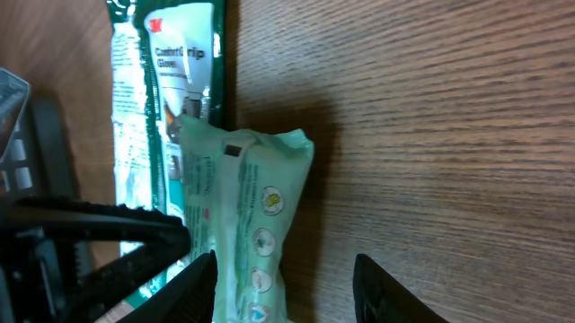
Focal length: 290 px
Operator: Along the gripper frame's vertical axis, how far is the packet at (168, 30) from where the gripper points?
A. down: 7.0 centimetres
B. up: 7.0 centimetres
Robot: B
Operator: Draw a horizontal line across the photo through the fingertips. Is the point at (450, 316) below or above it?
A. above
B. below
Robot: B
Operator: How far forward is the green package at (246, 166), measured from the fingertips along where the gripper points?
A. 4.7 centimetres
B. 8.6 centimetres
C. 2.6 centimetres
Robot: A
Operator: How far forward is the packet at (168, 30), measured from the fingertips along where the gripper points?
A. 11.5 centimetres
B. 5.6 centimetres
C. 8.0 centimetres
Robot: A
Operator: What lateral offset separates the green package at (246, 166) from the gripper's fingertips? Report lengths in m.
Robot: Left: 0.017 metres.
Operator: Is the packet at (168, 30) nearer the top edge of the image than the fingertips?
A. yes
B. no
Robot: A
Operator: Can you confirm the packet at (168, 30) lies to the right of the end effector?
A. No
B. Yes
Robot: A
